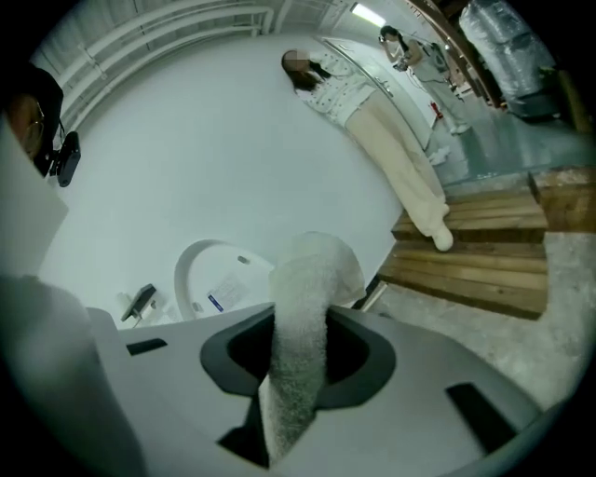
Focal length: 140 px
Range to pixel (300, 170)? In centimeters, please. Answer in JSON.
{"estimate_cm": 76.0}
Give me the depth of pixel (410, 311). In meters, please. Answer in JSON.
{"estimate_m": 0.633}
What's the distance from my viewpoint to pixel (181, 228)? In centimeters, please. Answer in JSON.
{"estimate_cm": 55.7}
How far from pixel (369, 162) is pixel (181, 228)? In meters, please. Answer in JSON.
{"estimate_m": 1.278}
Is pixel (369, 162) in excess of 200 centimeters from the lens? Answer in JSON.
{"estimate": false}
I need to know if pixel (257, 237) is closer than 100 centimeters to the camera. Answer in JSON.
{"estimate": true}
